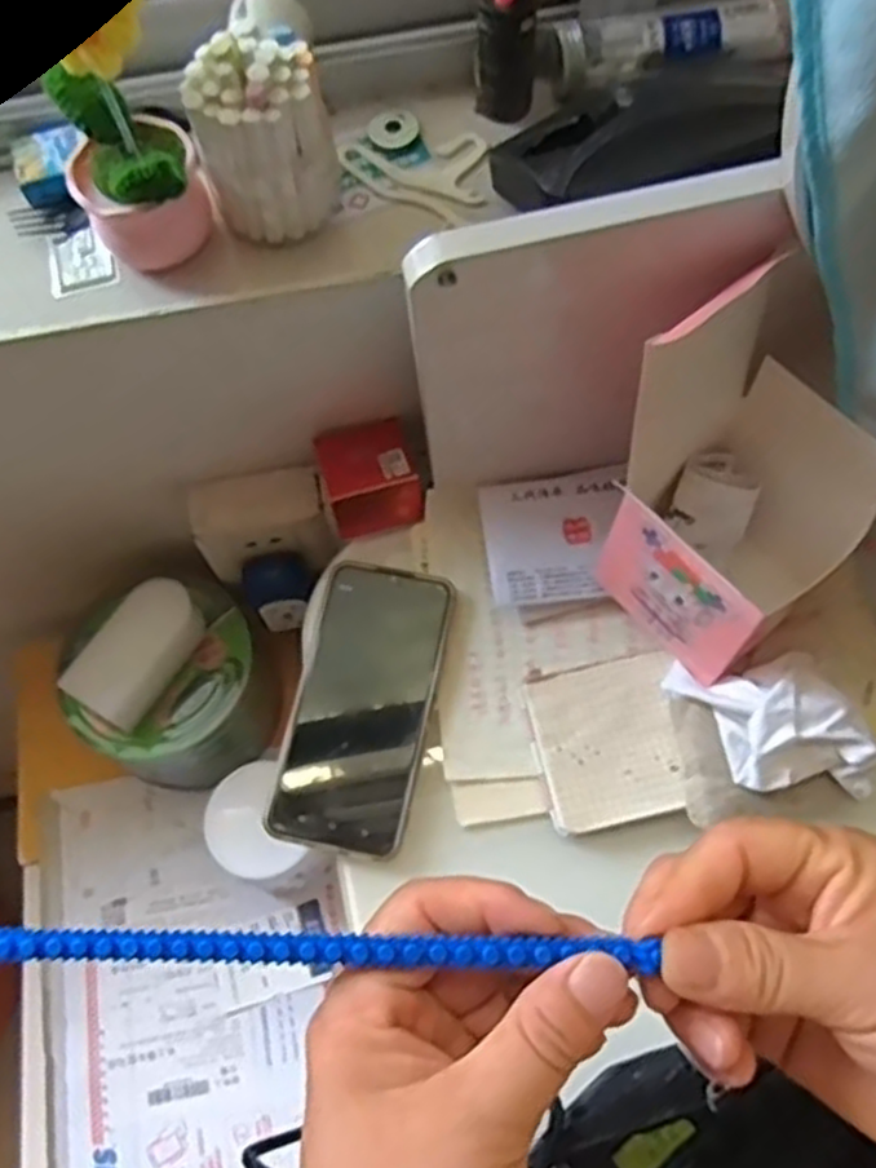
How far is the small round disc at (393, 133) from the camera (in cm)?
47.2
